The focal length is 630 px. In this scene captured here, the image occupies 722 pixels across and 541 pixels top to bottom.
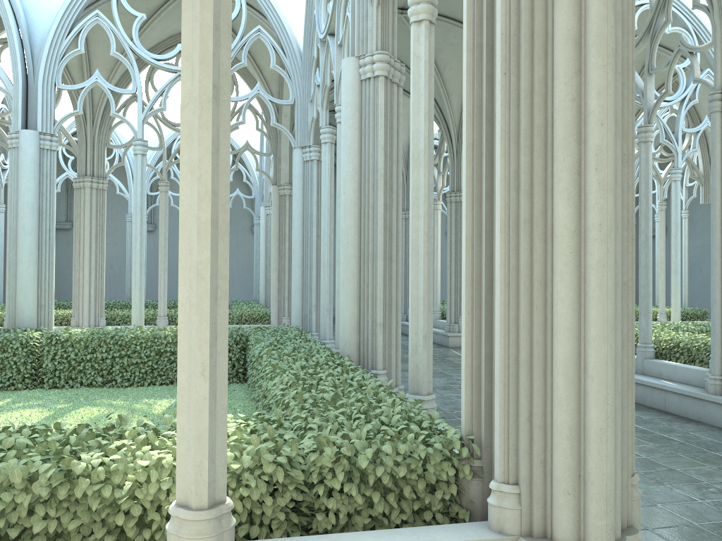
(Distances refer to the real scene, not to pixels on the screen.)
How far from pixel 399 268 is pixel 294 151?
5.11 m

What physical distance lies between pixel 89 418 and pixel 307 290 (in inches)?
177

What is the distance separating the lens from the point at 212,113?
2.52 meters

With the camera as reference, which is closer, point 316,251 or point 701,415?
point 701,415

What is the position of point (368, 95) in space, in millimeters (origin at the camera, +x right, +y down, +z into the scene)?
(77, -1821, 6499)

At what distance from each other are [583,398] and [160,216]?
45.1 ft

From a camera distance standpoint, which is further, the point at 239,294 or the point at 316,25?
the point at 239,294

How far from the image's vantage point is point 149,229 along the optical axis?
26.8 meters

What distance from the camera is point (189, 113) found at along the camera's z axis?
8.37 ft

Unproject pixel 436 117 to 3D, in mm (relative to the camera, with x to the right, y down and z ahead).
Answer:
(2051, -4170, 17082)

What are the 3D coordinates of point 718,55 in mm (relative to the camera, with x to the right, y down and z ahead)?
(4403, -2656, 7709)

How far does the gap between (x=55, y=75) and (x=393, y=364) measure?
302 inches

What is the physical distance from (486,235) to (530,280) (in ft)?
1.55

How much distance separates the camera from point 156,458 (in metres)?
2.88

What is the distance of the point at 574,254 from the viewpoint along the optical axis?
2712 mm

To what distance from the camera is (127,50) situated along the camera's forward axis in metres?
10.5

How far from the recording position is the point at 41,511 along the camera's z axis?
108 inches

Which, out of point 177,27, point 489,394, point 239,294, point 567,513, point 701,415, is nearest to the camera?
point 567,513

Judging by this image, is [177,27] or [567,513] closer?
[567,513]

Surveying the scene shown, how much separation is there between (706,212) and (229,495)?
26376mm

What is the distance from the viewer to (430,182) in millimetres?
5075

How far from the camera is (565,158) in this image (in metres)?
2.72

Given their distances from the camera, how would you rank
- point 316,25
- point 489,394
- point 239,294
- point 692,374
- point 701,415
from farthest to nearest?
point 239,294, point 316,25, point 692,374, point 701,415, point 489,394
